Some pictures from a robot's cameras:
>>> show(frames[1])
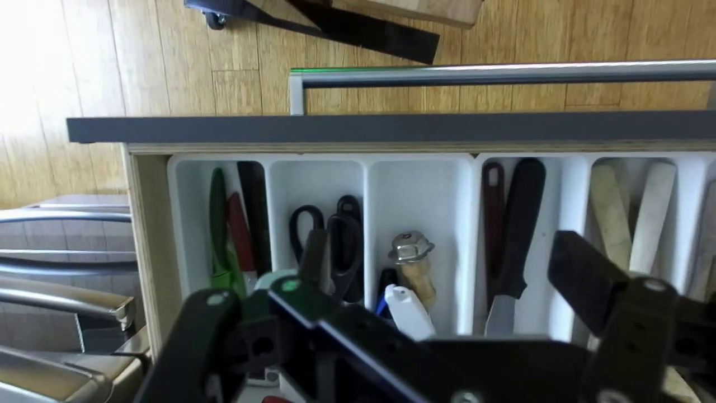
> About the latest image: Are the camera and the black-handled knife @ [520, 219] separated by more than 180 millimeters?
yes
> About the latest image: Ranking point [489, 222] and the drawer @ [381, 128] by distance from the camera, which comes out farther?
point [489, 222]
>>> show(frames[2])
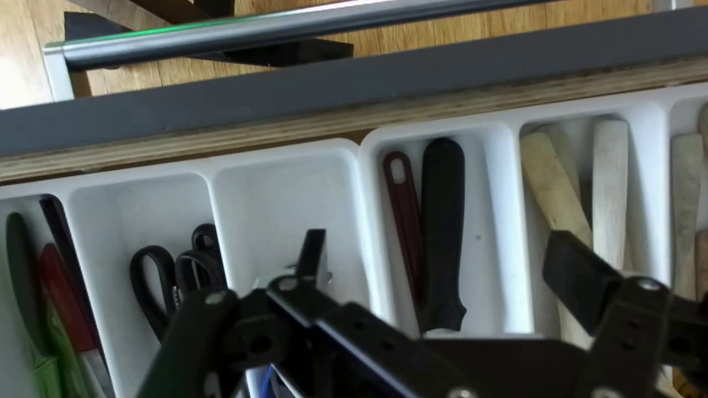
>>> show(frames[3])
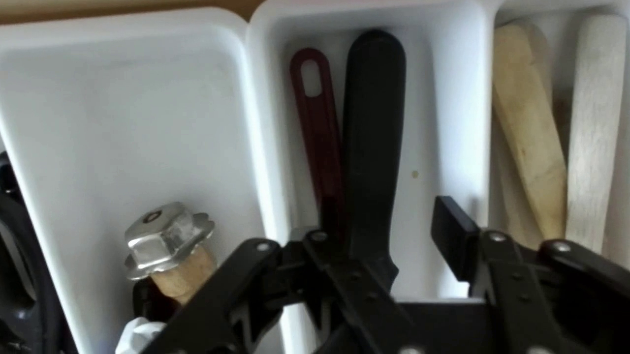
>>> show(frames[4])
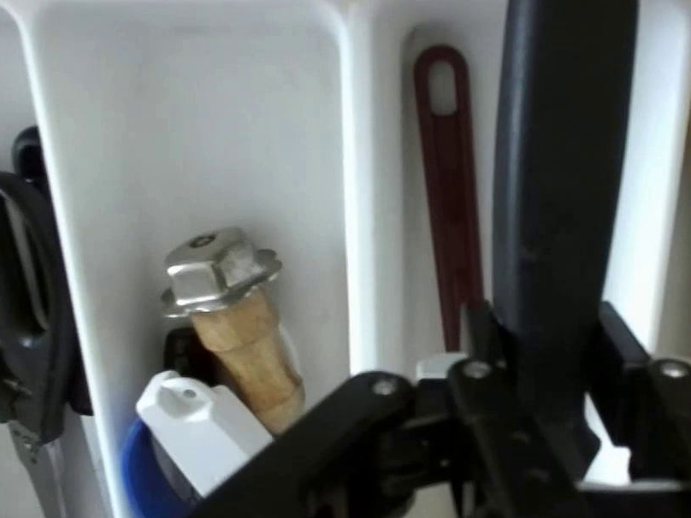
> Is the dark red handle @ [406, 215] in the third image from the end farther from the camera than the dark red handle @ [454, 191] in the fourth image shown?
yes
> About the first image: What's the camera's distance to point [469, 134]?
296 millimeters
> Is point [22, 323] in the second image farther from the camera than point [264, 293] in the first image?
yes
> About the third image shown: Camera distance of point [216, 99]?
181 millimeters
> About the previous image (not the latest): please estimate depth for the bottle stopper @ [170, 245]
159 millimeters
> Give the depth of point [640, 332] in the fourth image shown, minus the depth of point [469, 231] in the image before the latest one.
71 millimeters
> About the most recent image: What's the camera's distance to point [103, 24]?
214 millimeters
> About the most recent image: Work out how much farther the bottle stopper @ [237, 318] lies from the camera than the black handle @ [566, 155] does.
91 millimeters
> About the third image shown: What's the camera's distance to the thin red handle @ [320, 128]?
186 millimeters
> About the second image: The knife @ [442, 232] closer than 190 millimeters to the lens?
no
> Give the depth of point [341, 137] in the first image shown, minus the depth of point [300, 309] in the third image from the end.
207 millimeters
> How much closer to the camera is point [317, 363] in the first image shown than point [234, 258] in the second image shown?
169 millimeters
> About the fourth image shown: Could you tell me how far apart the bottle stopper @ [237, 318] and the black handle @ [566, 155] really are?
132 millimeters
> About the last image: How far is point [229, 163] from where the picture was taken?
243 millimeters
